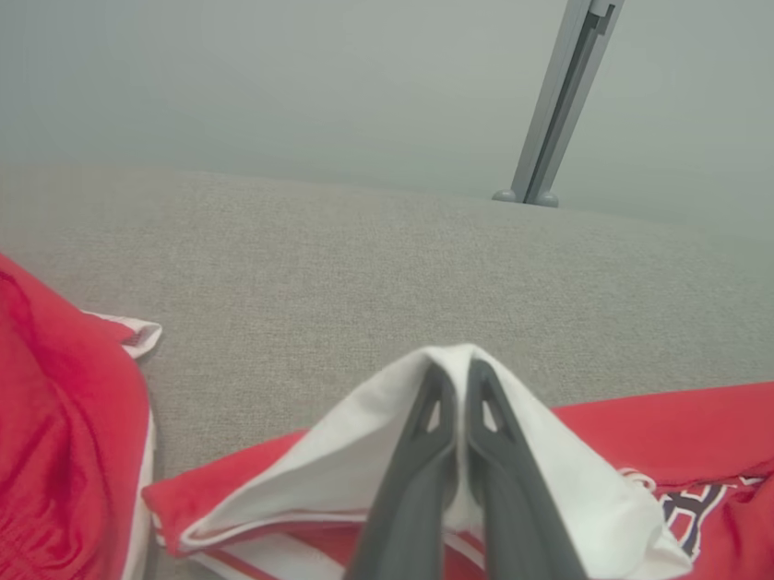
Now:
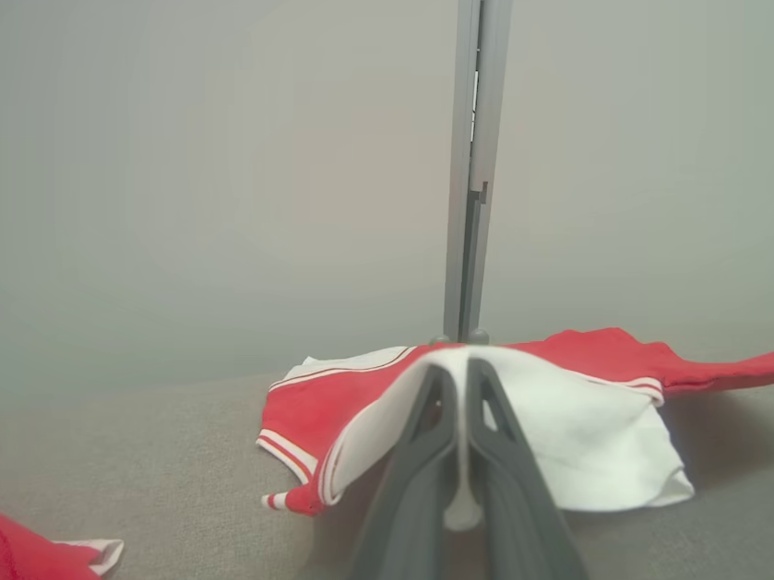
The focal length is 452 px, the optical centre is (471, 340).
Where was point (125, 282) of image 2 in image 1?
[172, 47]
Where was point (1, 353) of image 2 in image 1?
[34, 107]
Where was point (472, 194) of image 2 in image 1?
[591, 18]
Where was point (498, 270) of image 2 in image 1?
[591, 128]
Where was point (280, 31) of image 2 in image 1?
out of view
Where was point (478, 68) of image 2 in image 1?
out of view
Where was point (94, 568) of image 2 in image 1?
[128, 349]
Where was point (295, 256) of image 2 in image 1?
[367, 55]
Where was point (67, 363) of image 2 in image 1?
[105, 134]
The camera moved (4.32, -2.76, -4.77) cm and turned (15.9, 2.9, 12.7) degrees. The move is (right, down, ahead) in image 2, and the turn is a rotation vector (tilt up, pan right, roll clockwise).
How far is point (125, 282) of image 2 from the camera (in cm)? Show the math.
Same point in image 1: (172, 47)
Lens distortion: too large to triangulate
Depth by eye ≈ 58.7 cm
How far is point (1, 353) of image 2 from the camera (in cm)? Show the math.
Same point in image 1: (34, 107)
Lens distortion: too large to triangulate
Depth by eye ≈ 56.8 cm
